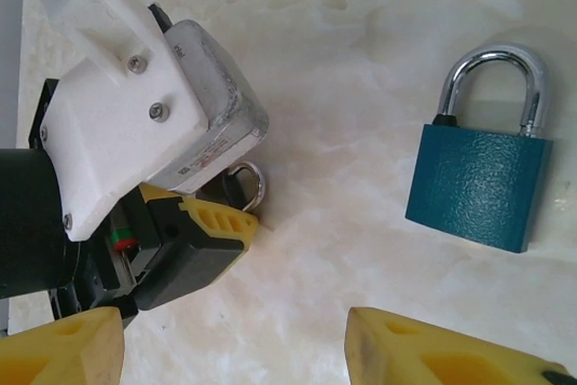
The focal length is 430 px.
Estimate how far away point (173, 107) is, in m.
0.119
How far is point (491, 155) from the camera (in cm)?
12.8
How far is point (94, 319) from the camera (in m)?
0.081
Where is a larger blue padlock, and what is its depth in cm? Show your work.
Position in the image: (477, 182)
Endpoints: (463, 237), (511, 44)
Size in the image = √((511 − 463)² + (237 − 44)²) = 199 px
Physical size ≈ 6.2 cm
Depth = focal length × physical size ÷ size in the image = 430 × 6.2 ÷ 199 = 13.4 cm
